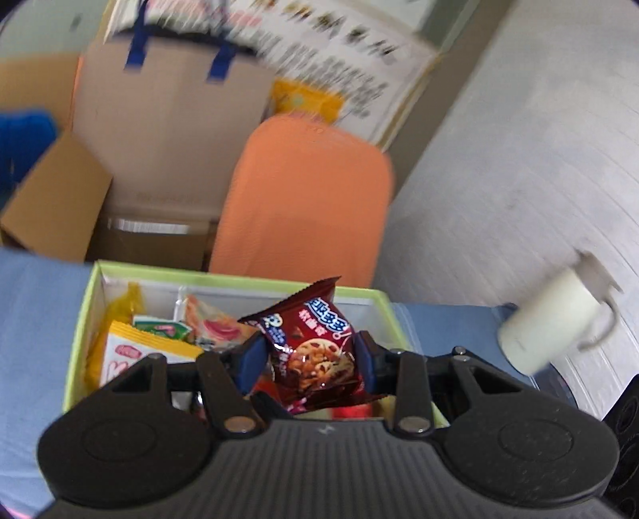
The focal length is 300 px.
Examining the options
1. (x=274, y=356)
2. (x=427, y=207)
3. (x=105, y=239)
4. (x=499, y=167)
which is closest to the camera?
(x=274, y=356)

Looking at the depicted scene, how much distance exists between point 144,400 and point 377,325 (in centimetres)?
26.8

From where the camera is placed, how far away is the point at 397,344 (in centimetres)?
27.5

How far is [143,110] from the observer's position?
17.39 inches

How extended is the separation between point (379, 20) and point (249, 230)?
2.219ft

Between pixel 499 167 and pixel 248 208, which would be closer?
pixel 248 208

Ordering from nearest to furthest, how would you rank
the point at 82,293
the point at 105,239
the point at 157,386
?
the point at 157,386, the point at 82,293, the point at 105,239

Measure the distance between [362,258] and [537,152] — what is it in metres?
0.534

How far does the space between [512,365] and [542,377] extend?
0.093m

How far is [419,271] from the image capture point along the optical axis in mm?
929

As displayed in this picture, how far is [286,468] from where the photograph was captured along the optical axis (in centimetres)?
4.6

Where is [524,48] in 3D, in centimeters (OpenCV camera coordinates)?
(58.4, -65.4, 56.1)

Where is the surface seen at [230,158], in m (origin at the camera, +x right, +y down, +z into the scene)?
(-0.214, -0.232, 0.591)

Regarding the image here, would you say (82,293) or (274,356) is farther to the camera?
(82,293)

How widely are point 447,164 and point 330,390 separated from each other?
0.899 metres

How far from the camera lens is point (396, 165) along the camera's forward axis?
995mm

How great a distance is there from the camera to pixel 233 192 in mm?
521

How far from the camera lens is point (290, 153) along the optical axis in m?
0.531

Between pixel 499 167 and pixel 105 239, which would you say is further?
pixel 499 167

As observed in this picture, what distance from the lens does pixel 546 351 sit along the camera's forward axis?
0.436m

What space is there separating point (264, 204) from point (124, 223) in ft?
1.073

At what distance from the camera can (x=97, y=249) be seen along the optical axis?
1.748 ft

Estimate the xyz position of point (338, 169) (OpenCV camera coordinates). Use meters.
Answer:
(0.018, -0.195, 0.584)
